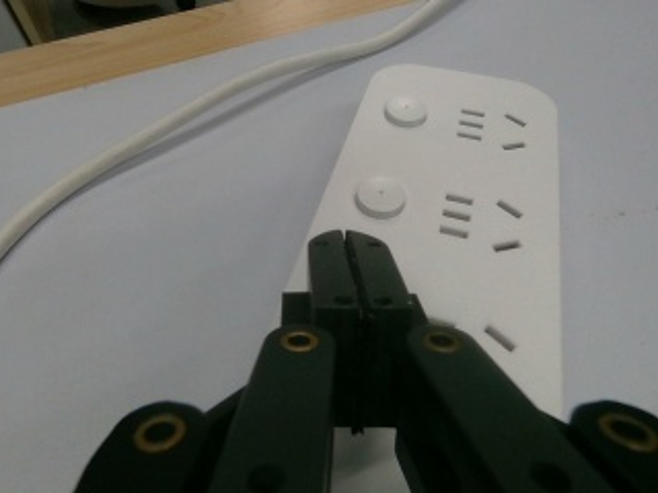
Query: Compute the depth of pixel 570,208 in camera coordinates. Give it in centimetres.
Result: About 17.4 cm
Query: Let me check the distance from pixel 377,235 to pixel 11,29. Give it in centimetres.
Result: About 129.5 cm
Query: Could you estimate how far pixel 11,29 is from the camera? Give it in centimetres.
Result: About 101.8 cm
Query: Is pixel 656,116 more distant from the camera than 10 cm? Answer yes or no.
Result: Yes
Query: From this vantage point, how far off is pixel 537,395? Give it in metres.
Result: About 0.099 m
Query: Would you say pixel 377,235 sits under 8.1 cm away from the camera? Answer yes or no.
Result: No
